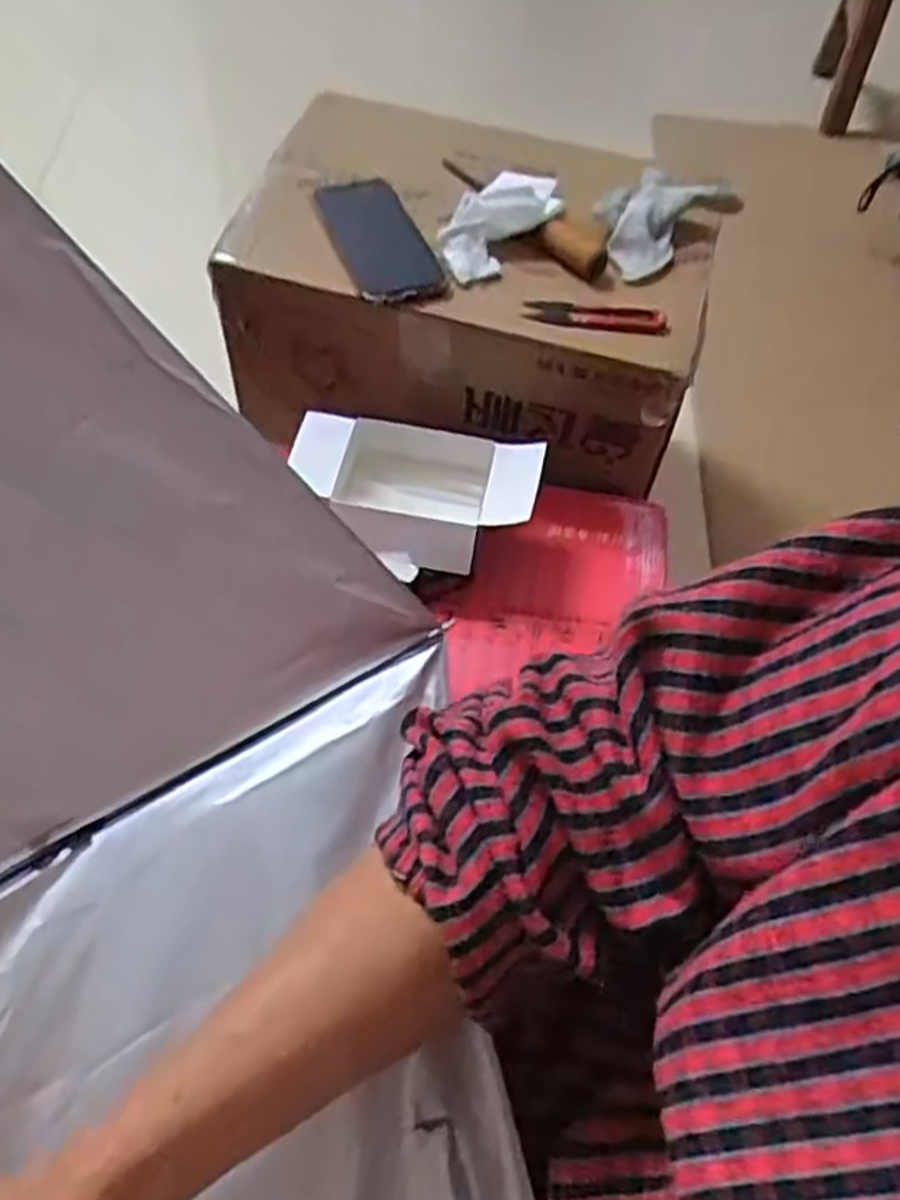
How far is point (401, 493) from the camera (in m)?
0.741
